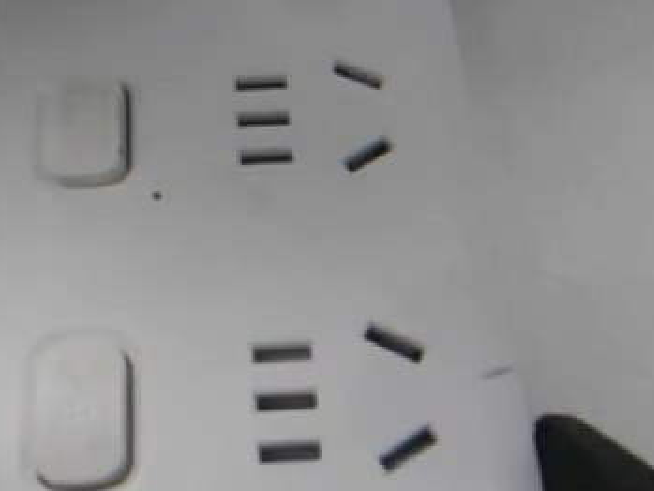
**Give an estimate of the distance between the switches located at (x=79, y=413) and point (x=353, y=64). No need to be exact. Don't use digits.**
six centimetres

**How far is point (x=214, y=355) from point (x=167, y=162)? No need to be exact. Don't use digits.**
three centimetres

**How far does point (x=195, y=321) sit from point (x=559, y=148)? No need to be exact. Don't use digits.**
eight centimetres

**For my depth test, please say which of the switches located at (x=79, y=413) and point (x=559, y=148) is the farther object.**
point (x=559, y=148)

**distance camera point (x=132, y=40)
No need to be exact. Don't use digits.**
thirteen centimetres

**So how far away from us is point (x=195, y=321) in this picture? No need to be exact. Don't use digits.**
eleven centimetres

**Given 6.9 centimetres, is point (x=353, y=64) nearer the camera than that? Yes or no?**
no

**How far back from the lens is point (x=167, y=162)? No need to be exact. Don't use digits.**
twelve centimetres

